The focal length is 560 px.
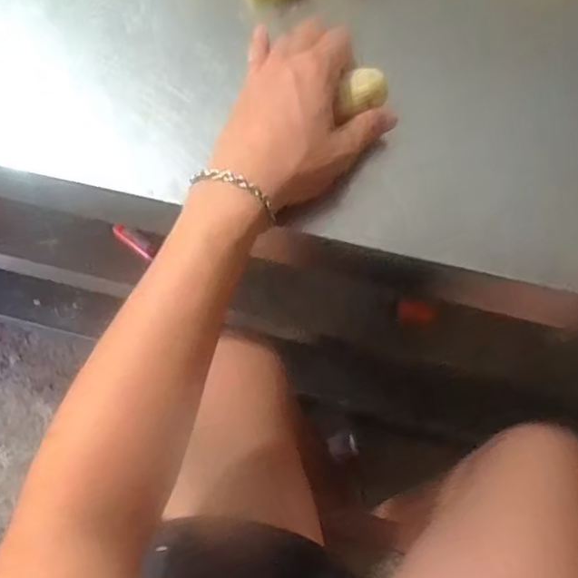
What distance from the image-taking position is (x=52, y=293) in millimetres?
1010

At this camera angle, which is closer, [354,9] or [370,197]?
[370,197]

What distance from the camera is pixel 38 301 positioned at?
101.6 cm

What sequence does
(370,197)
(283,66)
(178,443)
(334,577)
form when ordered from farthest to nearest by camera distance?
(334,577) → (370,197) → (283,66) → (178,443)

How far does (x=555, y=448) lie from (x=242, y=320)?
40.4 centimetres

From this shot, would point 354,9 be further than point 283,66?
Yes

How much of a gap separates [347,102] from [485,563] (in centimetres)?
47.4

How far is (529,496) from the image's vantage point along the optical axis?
59.2cm

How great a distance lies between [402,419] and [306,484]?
50.7 centimetres

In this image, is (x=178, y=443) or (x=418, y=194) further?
(x=418, y=194)

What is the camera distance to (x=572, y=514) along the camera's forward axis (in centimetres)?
58.6

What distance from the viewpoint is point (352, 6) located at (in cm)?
52.6

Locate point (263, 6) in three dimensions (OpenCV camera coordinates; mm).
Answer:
(-26, -226, 524)

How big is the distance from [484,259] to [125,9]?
34.8 cm

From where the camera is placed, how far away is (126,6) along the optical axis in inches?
19.56

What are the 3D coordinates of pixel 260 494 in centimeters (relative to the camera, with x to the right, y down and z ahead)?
(-2.8, 20.7, 53.3)

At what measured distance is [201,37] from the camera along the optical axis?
0.497 metres

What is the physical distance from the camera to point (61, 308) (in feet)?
3.344

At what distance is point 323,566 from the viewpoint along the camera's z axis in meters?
0.516

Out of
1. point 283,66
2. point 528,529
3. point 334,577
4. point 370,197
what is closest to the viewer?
point 283,66

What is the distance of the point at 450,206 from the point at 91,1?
1.087ft

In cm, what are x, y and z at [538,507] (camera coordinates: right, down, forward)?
(25.8, 23.2, 58.7)

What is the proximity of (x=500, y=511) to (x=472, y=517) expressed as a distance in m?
0.029
